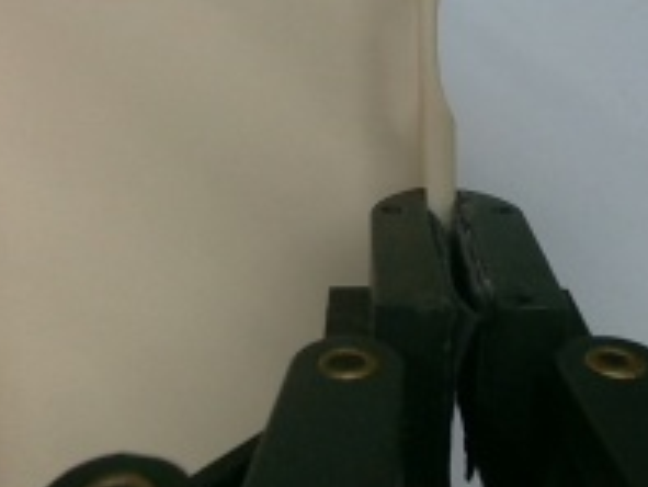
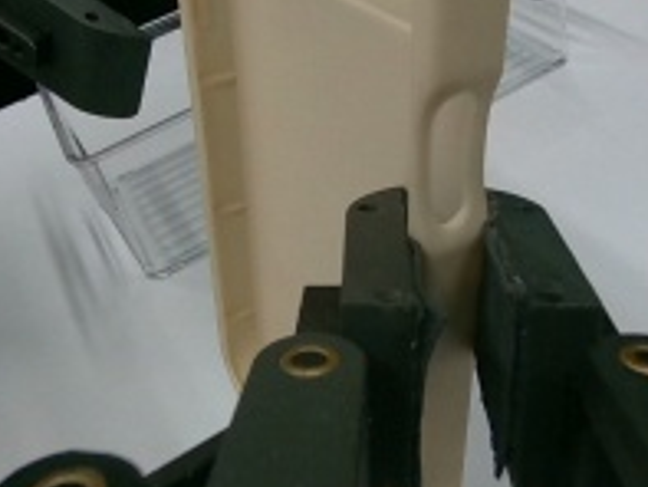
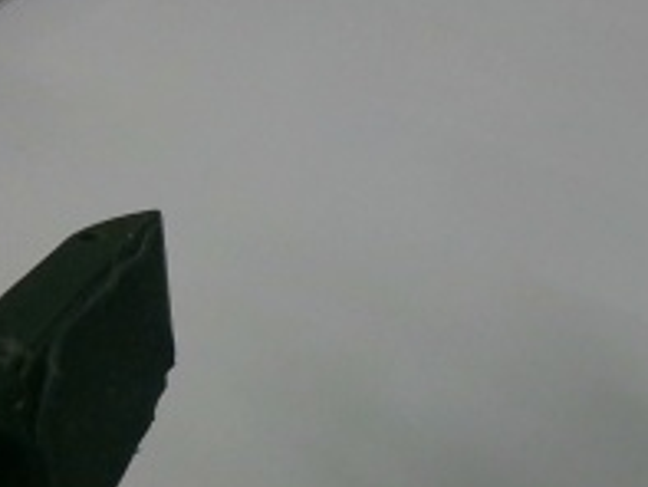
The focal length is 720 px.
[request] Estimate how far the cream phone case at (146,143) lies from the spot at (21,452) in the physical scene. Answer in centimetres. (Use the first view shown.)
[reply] 6.7 centimeters
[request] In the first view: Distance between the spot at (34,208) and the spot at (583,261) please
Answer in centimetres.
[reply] 15.7 centimeters
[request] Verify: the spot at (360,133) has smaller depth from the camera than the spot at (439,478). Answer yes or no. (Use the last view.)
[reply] No
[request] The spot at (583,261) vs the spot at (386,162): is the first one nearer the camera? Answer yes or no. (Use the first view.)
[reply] No
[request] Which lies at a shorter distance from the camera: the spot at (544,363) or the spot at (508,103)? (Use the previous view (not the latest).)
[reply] The spot at (544,363)
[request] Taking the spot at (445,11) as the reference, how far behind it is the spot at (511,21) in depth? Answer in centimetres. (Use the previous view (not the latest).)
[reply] 35.5 centimeters
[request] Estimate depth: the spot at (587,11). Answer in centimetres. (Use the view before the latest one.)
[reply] 41.1 centimeters
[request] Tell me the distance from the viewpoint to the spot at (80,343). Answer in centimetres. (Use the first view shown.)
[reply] 15.0 centimeters
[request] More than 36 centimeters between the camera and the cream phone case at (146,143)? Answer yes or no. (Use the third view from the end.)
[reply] No
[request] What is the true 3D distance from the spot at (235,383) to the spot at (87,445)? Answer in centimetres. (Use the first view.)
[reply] 3.2 centimeters
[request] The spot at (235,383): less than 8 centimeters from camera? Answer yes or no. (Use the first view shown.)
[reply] No
